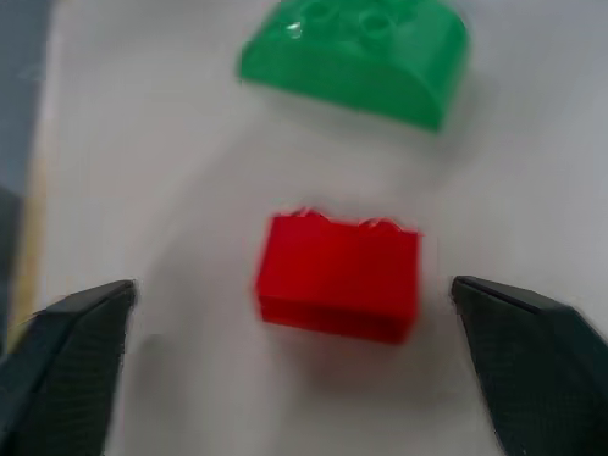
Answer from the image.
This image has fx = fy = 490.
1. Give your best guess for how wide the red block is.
3.1 cm
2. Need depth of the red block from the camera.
9.3 cm
